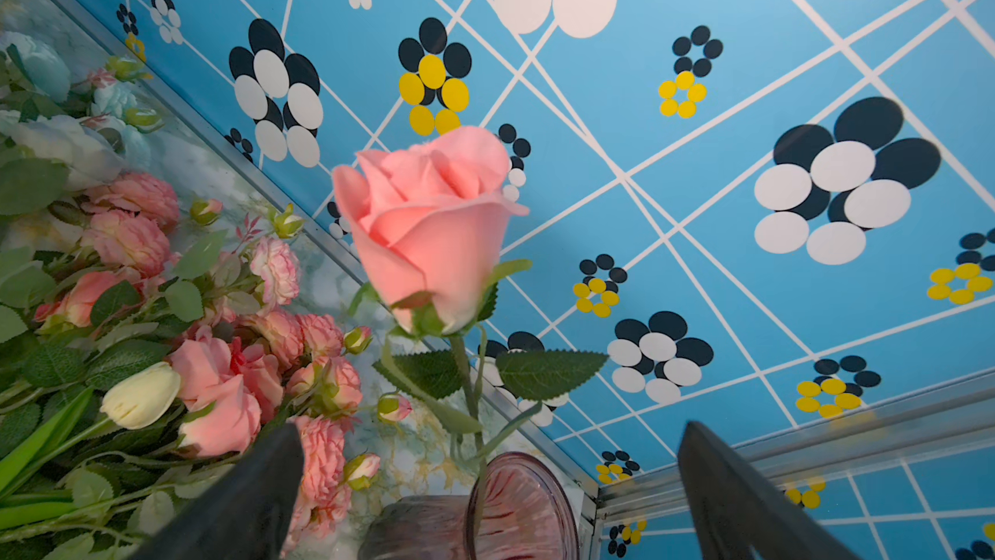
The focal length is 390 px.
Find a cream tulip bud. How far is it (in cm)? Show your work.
Location: (137, 400)
Opposite edges: (126, 378), (161, 415)
Apparent span = √((161 − 126)² + (415 − 378)²) = 51 px
Physical span ≈ 3.6 cm
Distance = focal length × physical span ÷ apparent span = 390 × 3.6 ÷ 51 = 27.5 cm
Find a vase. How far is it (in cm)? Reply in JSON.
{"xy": [422, 540], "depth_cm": 32.0}
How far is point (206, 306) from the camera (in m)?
0.363
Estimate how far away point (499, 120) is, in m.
0.423
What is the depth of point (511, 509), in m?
0.294
